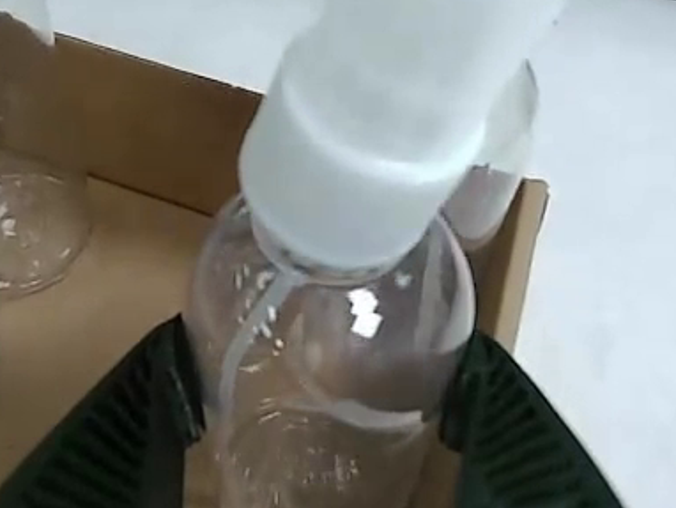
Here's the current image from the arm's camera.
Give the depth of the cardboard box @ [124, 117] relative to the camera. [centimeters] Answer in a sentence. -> The cardboard box @ [124, 117] appears at a camera distance of 19.5 centimetres.
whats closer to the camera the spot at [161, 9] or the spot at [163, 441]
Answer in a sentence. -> For the spot at [161, 9] versus the spot at [163, 441], closer to the camera is the spot at [163, 441].
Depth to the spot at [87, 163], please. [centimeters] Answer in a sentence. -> The z-distance from the camera to the spot at [87, 163] is 21.0 centimetres.
